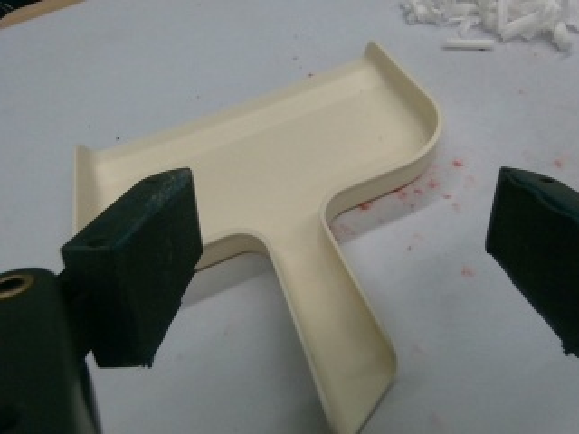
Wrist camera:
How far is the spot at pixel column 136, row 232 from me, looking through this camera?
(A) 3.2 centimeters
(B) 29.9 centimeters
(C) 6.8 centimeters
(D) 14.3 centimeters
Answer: (C)
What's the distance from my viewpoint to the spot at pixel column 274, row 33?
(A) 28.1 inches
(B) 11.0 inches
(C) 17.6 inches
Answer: (B)
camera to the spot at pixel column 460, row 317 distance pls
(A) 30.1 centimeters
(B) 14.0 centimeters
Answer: (B)
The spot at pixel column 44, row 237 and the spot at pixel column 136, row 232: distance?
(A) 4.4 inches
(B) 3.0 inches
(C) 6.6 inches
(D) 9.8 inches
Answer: (C)
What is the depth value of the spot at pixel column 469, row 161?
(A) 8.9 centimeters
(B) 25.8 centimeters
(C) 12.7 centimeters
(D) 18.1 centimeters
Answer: (D)
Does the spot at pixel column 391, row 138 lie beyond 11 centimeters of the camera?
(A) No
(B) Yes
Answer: (B)
